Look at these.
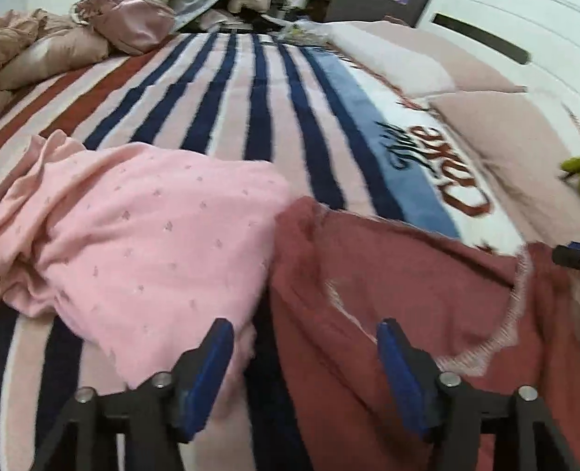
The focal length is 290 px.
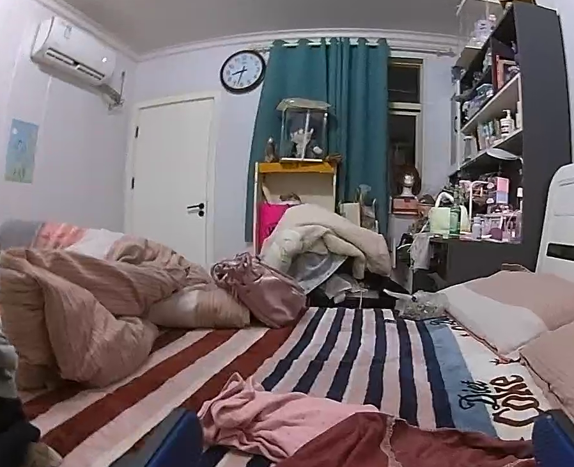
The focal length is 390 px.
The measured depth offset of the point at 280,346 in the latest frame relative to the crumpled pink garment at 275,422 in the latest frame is 0.50 metres.
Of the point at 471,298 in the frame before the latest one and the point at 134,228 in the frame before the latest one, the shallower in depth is the point at 134,228 in the frame before the latest one.
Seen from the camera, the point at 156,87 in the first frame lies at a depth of 0.41 metres.
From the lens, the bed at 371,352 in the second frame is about 0.96 metres away.
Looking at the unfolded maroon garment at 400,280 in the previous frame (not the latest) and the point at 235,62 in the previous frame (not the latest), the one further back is the point at 235,62 in the previous frame (not the latest).
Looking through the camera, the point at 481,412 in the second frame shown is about 0.56 metres away.
